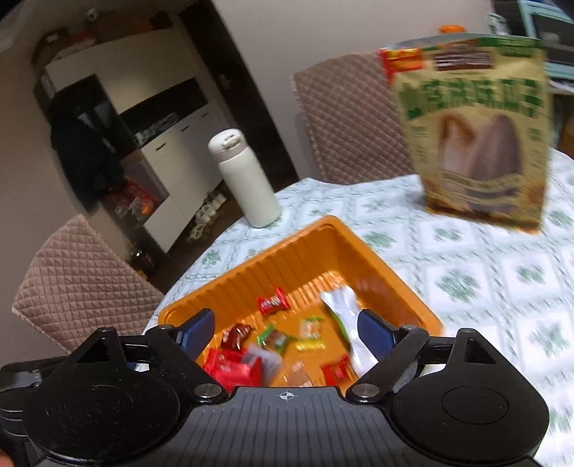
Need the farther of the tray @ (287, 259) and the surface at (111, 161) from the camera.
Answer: The surface at (111, 161).
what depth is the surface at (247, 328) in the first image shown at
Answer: 0.329 meters.
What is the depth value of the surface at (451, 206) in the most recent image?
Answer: 0.325 meters.
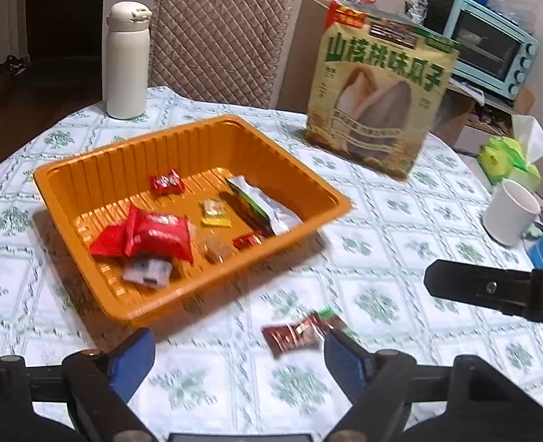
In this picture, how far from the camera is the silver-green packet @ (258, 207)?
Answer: 0.406 meters.
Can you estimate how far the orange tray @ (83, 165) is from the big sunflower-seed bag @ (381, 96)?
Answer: 0.405 meters.
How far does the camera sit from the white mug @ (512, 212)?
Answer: 0.488 meters.
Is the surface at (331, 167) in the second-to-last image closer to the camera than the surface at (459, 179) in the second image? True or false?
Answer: False.
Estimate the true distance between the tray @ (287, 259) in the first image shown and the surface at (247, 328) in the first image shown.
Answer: 0.103 meters.
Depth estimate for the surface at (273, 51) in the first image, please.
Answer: 0.961 meters.
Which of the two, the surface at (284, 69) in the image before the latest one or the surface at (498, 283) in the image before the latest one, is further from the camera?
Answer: The surface at (284, 69) in the image before the latest one.
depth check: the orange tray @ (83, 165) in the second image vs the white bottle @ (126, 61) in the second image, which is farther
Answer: The white bottle.
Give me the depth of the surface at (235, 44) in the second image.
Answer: 1.084 meters.
